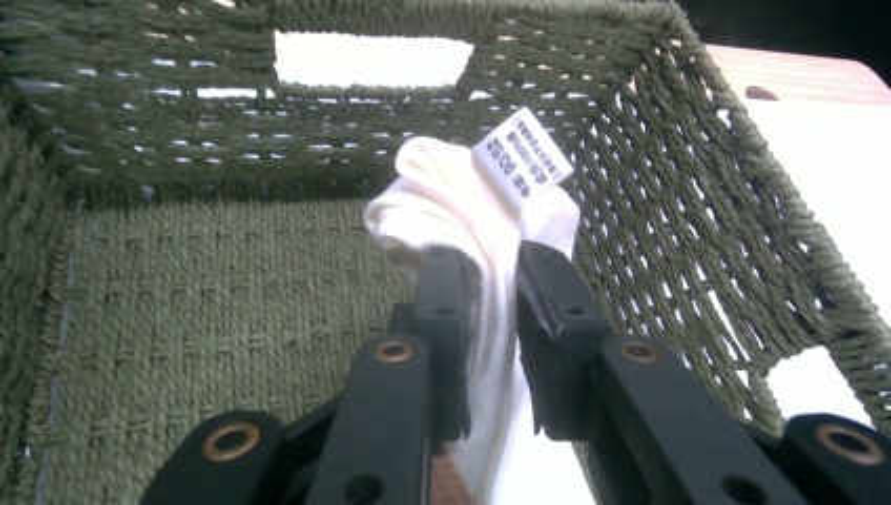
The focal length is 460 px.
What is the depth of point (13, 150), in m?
0.160
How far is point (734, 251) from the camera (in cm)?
17.7
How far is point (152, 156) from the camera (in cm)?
19.5
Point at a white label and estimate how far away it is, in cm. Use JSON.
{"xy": [522, 150], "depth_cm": 10.8}
